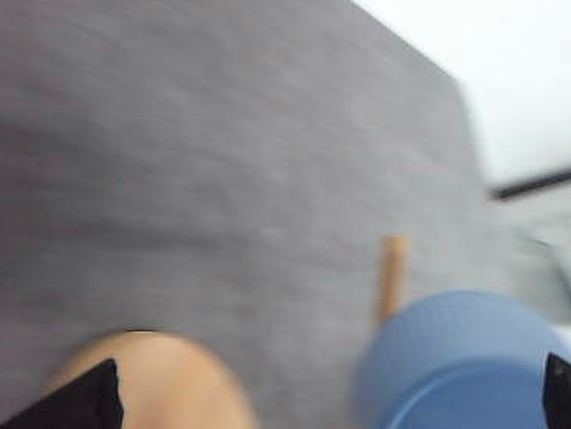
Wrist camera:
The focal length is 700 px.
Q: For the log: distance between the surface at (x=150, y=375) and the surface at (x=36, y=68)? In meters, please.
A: Roughly 0.176 m in a straight line.
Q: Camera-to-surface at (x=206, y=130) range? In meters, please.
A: 0.494 m, roughly.
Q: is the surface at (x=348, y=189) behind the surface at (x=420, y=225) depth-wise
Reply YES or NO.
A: NO
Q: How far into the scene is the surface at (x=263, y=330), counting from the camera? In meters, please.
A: 0.489 m, roughly.
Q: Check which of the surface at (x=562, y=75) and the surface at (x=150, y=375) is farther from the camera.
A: Looks like the surface at (x=562, y=75).
